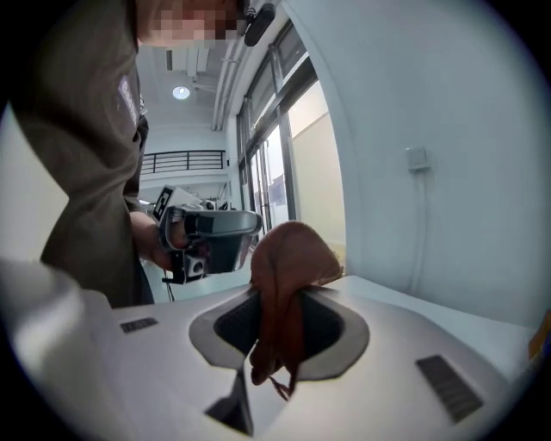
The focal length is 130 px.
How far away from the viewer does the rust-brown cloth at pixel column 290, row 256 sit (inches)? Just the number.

3.7

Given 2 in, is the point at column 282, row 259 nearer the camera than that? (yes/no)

no

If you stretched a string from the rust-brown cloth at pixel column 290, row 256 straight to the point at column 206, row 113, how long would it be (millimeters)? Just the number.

6083

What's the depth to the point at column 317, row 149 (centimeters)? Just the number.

124.0

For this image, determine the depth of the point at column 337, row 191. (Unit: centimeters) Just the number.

111.9

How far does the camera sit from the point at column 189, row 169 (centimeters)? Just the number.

377.0

